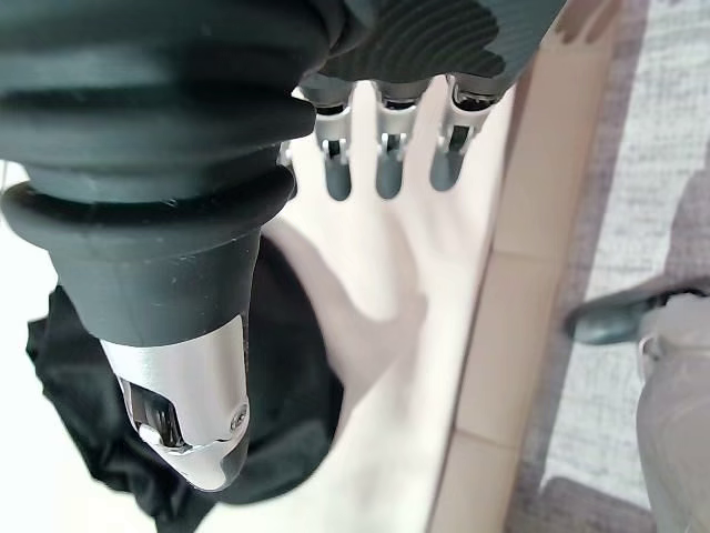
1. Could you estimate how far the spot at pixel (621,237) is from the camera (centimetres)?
It's roughly 50.9 centimetres from the lens.
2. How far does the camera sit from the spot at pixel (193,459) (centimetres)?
About 8.4 centimetres.
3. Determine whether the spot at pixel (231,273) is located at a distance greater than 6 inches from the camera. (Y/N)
N
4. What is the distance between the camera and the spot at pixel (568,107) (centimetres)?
Maybe 36.6 centimetres.
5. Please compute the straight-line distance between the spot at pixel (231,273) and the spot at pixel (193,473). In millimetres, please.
They're about 56 millimetres apart.
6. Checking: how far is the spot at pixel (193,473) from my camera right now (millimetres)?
Approximately 88 millimetres.
